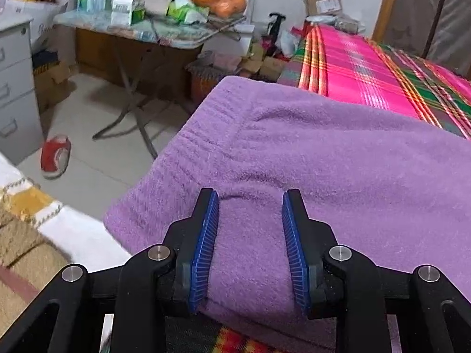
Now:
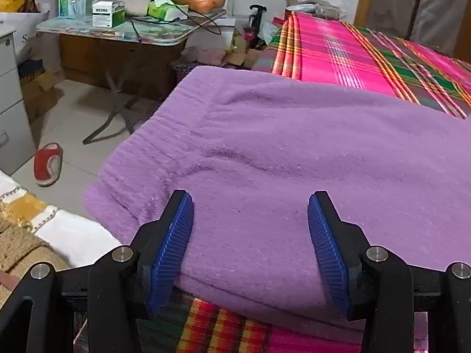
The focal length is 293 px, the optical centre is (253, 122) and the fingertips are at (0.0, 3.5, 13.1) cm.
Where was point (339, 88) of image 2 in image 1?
[368, 109]
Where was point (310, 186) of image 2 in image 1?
[345, 212]
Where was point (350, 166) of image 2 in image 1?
[384, 192]
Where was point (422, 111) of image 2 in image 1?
[448, 137]
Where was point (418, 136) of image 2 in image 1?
[446, 163]
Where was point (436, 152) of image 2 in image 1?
[462, 183]
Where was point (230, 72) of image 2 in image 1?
[261, 86]
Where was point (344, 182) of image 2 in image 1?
[378, 209]
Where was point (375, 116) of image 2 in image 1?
[406, 140]
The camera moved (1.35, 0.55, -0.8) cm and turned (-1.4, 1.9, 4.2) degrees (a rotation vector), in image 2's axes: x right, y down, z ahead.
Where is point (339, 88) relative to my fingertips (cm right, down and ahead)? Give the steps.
Match in image 1: (368, 109)
Lens distortion: too large to triangulate
Depth by eye ≈ 22.2 cm
Right of the camera ≈ 6.7 cm
Down from the camera ≈ -2.6 cm
From the fingertips = (right, down, depth) - fingertips = (6.7, -2.6, 22.2) - (0.0, 3.5, 13.1) = (6.7, -6.1, 9.1) cm
If I closed now, would that point be between the fingertips? no
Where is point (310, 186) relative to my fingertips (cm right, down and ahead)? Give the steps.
Match in image 1: (345, 212)
Lens distortion: too large to triangulate
Depth by eye ≈ 14.0 cm
Right of the camera ≈ 2.8 cm
Down from the camera ≈ 3.2 cm
From the fingertips = (right, down, depth) - fingertips = (2.8, 3.2, 14.0) - (0.0, 3.5, 13.1) = (2.8, -0.3, 0.9) cm
If I closed now, would that point be between the fingertips? maybe
